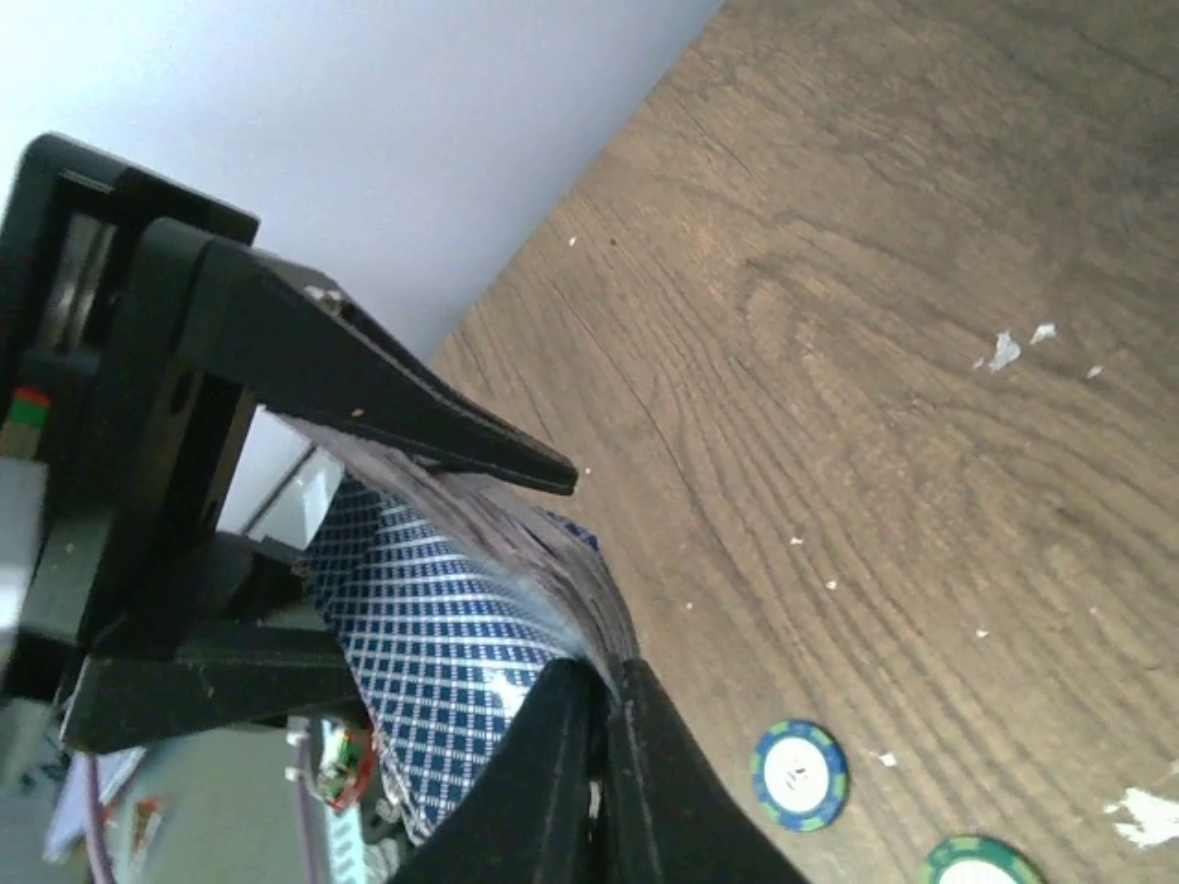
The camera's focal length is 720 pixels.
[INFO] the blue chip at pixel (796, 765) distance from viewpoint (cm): 28
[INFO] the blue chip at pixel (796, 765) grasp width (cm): 4
